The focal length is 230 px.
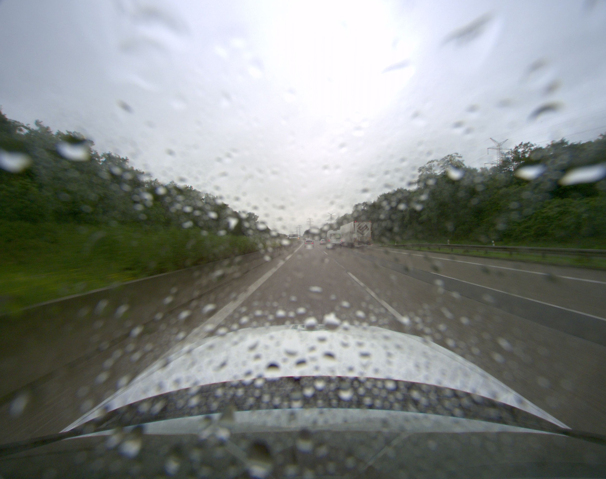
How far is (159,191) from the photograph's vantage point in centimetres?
6209

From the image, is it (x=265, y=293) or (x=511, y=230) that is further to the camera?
(x=511, y=230)

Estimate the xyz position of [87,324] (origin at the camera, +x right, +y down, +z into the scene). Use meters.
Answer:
(-3.07, 1.20, 3.17)

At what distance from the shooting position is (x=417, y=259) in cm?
1493

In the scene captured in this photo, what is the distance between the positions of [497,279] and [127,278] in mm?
10781

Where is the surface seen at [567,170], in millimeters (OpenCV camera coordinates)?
(37533, -9604, 32687)

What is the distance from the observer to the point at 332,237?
103ft

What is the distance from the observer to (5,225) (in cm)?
2204

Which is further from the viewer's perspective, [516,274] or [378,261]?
[378,261]

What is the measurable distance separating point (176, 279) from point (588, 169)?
49652 millimetres

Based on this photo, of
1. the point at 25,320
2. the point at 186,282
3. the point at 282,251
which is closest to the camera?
the point at 25,320

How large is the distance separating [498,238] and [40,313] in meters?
41.9

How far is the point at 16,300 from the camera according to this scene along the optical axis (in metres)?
2.55

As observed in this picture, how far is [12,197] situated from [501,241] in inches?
2327

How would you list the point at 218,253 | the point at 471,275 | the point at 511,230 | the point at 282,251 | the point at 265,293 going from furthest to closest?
1. the point at 511,230
2. the point at 282,251
3. the point at 471,275
4. the point at 218,253
5. the point at 265,293

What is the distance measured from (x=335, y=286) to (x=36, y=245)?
101ft

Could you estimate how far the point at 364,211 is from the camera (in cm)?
3181

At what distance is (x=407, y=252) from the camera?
21.8 metres

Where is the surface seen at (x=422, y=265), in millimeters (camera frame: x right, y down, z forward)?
(6264, 1450, 12365)

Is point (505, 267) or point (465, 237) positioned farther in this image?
point (465, 237)

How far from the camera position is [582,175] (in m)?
34.8

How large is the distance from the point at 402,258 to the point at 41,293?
16.9 meters

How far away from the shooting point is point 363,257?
31.6m
